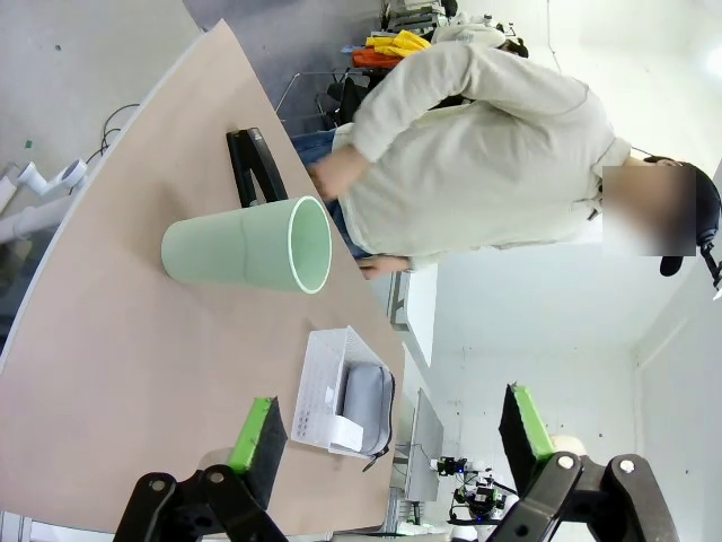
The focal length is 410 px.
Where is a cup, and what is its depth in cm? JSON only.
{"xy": [248, 246], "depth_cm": 33.5}
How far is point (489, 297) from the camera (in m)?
3.585
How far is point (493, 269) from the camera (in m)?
3.312
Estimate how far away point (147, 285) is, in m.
0.362
